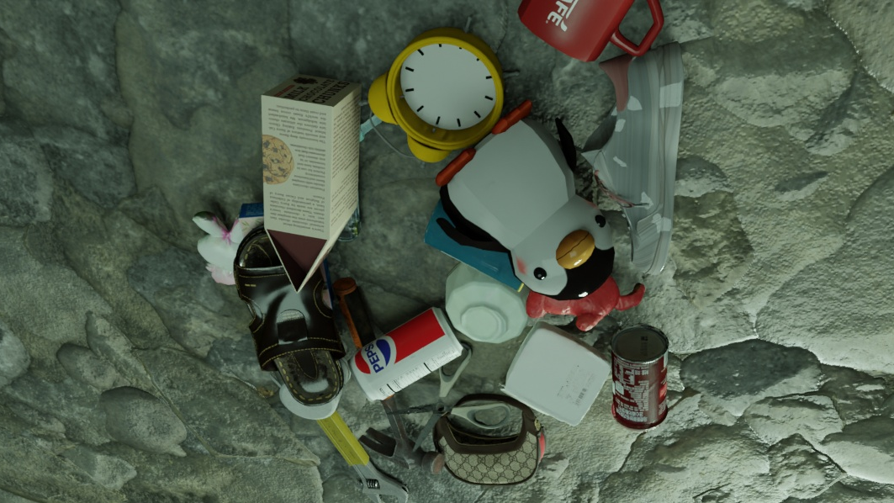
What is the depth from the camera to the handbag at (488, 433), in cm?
110.1
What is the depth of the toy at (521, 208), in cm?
77.6
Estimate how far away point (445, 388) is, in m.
1.018
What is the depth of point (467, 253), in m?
0.819
